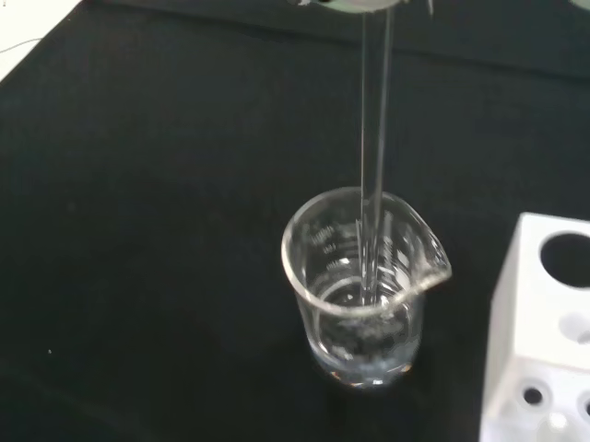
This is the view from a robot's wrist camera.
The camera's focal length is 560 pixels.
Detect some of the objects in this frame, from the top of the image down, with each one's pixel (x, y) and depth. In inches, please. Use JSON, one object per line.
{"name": "clear glass beaker", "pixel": [359, 345], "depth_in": 10.6}
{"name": "white test tube rack", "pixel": [536, 383], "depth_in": 11.5}

